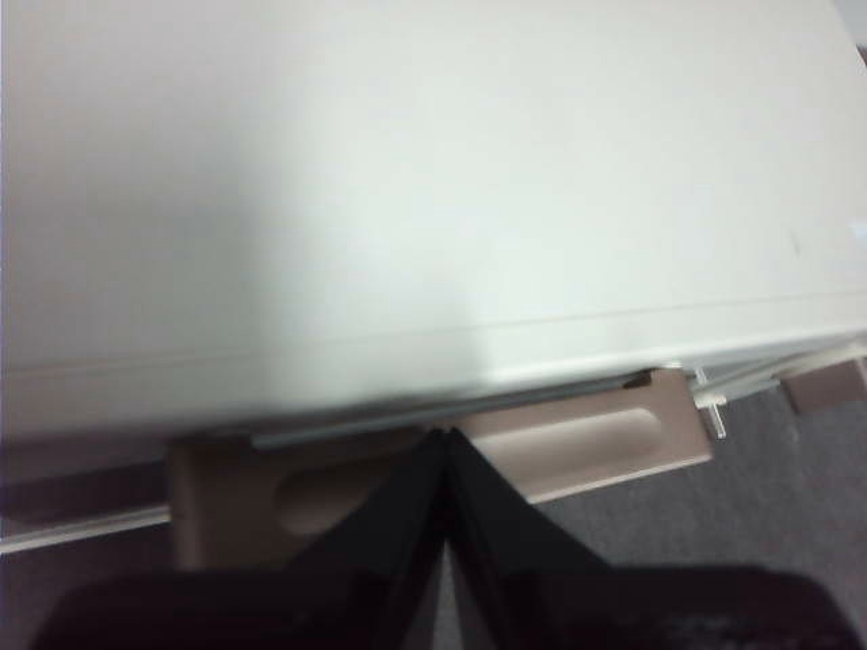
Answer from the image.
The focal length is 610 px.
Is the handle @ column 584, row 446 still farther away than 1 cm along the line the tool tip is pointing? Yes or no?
Yes
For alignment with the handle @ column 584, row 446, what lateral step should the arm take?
34 mm to the right
